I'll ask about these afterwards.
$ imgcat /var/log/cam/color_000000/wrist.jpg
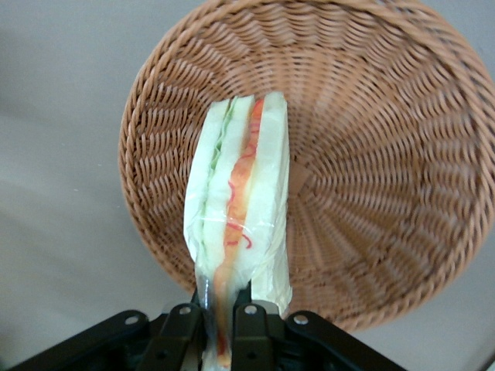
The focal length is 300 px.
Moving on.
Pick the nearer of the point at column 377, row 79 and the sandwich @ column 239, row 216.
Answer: sandwich @ column 239, row 216
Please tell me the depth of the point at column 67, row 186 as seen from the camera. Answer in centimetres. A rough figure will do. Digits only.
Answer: 34
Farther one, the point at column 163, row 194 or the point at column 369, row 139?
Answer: point at column 163, row 194
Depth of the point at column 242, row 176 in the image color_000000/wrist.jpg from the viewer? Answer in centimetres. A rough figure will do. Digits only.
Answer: 14
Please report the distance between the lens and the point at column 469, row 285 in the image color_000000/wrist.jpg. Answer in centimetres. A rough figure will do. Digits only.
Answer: 29
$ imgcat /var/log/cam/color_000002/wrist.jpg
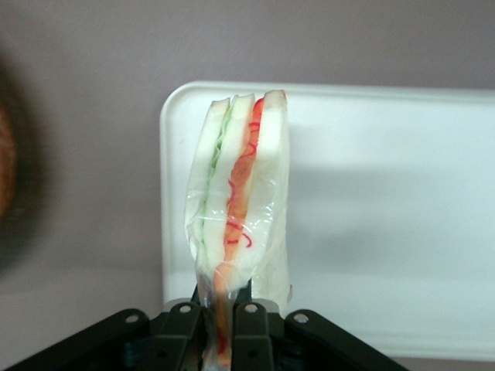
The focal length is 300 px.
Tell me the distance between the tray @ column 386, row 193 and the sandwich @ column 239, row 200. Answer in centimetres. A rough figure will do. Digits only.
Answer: 20
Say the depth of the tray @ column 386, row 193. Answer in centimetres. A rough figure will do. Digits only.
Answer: 29
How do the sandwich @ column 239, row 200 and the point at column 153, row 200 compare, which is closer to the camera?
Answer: sandwich @ column 239, row 200
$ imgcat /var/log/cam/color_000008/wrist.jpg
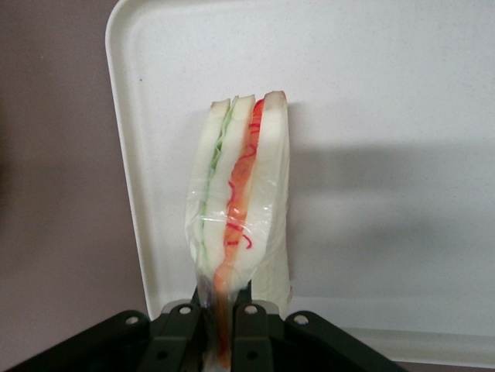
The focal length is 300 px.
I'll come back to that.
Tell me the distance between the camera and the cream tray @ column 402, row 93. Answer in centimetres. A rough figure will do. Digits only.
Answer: 19
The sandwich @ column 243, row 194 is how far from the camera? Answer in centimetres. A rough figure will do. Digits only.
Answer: 15
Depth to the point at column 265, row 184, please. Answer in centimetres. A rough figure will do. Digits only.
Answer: 15
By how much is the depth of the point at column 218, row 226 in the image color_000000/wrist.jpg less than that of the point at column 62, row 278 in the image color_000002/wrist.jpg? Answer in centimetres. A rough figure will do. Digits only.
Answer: 18
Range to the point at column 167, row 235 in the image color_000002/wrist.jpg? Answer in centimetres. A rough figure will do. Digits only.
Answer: 29
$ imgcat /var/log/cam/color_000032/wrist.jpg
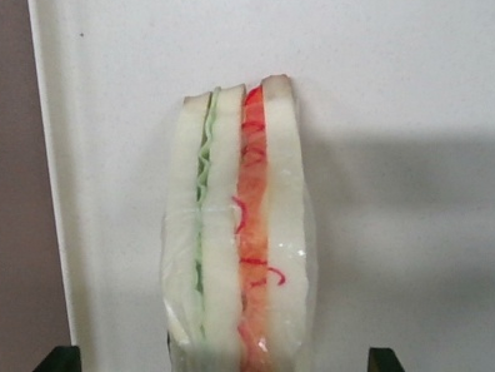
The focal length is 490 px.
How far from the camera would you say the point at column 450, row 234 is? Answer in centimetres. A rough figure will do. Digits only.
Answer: 21
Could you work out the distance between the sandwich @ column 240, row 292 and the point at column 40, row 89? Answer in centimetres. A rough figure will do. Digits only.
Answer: 13
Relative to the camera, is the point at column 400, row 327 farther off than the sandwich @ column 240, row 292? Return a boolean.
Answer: True
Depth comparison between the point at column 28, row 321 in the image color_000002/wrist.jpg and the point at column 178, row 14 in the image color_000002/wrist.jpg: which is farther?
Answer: point at column 28, row 321 in the image color_000002/wrist.jpg
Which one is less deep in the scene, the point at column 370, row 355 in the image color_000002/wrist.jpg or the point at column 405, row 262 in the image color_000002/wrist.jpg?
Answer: point at column 370, row 355 in the image color_000002/wrist.jpg
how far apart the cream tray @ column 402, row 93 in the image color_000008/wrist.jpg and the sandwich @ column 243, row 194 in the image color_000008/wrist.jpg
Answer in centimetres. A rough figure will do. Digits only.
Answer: 12
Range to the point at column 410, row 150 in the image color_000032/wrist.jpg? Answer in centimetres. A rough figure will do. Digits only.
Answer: 20
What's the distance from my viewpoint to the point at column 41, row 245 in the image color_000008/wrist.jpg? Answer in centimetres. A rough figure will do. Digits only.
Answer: 26
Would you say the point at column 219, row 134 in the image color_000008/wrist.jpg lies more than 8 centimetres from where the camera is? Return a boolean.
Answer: True
